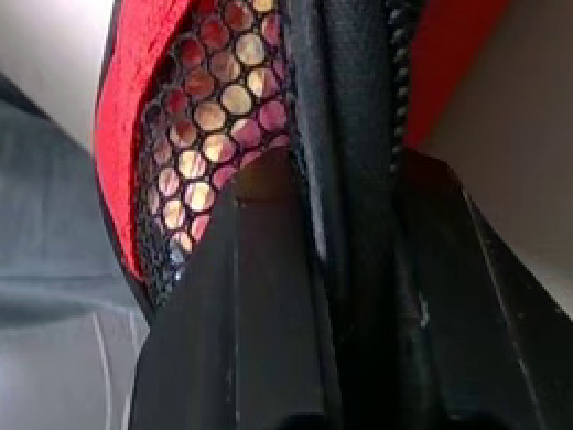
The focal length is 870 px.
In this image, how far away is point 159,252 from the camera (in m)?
0.112

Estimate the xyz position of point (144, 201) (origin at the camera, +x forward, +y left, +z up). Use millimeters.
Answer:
(114, 19, 2)

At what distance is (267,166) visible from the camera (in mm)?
81

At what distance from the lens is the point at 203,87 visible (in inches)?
4.13

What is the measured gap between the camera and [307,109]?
0.072 m

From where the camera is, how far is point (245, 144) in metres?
0.098

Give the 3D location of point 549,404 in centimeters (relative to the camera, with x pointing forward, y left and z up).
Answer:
(6.5, -1.9, -1.3)

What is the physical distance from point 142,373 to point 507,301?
2.8cm

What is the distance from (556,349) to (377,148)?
0.020 m

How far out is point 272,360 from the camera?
0.207ft

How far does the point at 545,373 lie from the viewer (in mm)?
66

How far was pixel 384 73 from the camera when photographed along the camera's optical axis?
0.071m

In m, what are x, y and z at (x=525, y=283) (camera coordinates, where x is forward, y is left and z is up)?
(0.070, -0.019, -0.005)

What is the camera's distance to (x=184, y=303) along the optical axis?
0.069 metres
